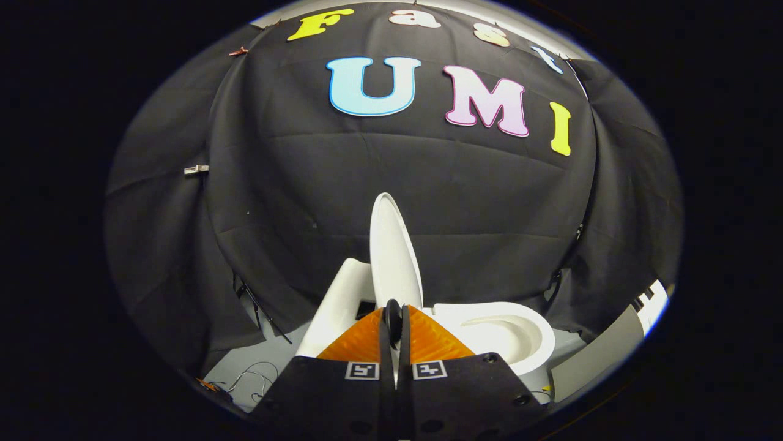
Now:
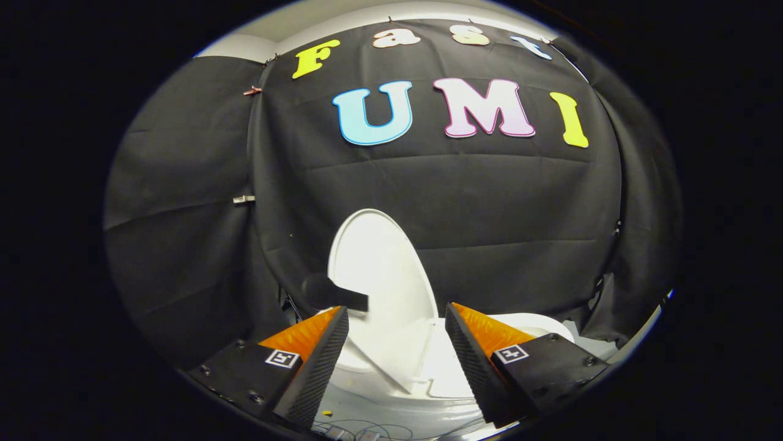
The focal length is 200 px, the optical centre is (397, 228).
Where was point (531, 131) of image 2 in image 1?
[525, 132]
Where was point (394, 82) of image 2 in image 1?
[403, 58]
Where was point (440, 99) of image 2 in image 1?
[447, 84]
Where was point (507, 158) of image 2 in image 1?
[498, 153]
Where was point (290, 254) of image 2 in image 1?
[246, 236]
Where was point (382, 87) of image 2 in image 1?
[387, 60]
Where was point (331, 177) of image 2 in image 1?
[308, 147]
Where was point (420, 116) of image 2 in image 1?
[423, 96]
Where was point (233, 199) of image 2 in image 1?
[185, 170]
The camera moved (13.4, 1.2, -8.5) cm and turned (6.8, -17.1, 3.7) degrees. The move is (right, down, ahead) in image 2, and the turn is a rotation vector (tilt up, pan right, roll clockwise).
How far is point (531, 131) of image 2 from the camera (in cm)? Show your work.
In image 1: (525, 132)
Lens distortion: too large to triangulate
Depth ≈ 56.3 cm
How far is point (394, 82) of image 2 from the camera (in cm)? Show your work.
In image 1: (403, 58)
Lens distortion: too large to triangulate
Depth ≈ 60.3 cm
